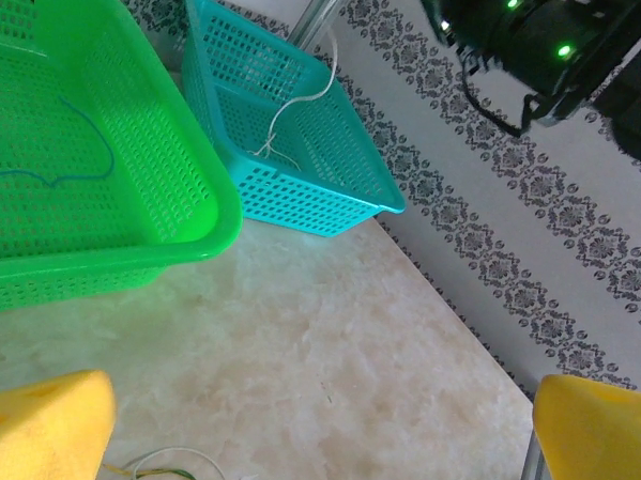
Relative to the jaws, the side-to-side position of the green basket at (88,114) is 245 mm left.
